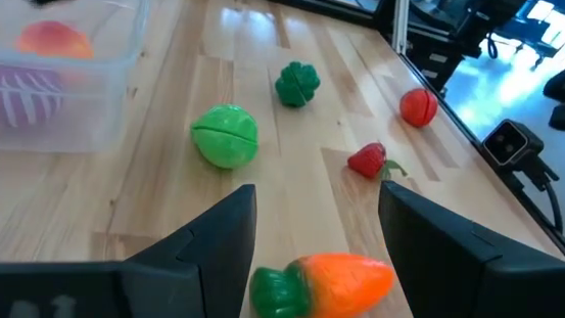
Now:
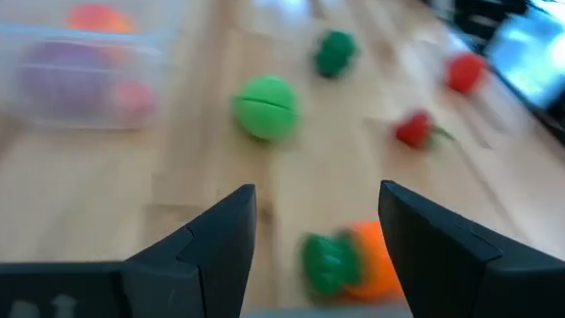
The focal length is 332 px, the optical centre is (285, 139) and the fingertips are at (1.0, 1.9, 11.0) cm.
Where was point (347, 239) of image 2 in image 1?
[298, 273]
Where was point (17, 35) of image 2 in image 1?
out of view
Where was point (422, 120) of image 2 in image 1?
[378, 152]
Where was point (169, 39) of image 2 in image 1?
[131, 64]
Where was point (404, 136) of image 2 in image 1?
[360, 168]
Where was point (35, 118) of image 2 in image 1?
out of view
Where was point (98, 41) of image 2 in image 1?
[54, 66]
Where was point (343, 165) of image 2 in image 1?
[301, 195]
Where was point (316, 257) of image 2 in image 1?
[264, 293]
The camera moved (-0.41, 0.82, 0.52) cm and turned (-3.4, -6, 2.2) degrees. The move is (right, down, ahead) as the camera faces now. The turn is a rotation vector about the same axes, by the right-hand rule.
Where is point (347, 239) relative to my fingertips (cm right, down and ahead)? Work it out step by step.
Same point in image 1: (298, 273)
Lens distortion: small
Corrected for the turn = (298, 273) rotated by (3.4, 6, -2.2) degrees = (337, 251)
Shift in y = 251 − 239 = 12 px
Pixels from centre = 251 − 139 = 112 px
Depth = (focal length × move down − pixels from centre × move ahead) ÷ shift = (332 × 0.82 − 112 × 0.52) ÷ 12 = (272.24 − 58.24) ÷ 12 = 214 ÷ 12 = 17.8 cm
Right of the camera = (x − centre x) × depth ÷ focal length = (347 − 285) × 17.8 ÷ 332 = 3.3 cm
Down from the camera = (y − centre y) × depth ÷ focal length = (239 − 139) × 17.8 ÷ 332 = 5.4 cm
From the fingertips = (right, down, depth) − fingertips = (3.3, 5.4, 17.8) − (1.0, 1.9, 11.0) = (2.3, 3.5, 6.8) cm
Between the fingers? no
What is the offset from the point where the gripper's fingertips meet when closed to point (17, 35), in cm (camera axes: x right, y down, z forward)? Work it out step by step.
Same point in image 1: out of view, so can't triangulate
Depth ≈ 17.2 cm
Right of the camera ≈ -14.0 cm
Down from the camera ≈ -5.5 cm
From the fingertips = (right, down, depth) − fingertips = (-14.0, -5.5, 17.2) − (1.0, 1.9, 11.0) = (-15.0, -7.4, 6.2) cm
Between the fingers? no
